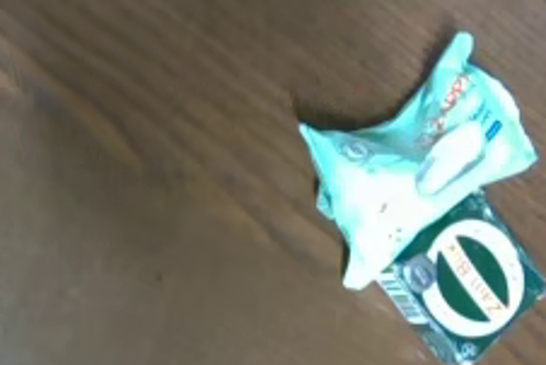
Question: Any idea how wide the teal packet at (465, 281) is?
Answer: Approx. 2.6 inches

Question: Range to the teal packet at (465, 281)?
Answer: Approx. 14.8 inches

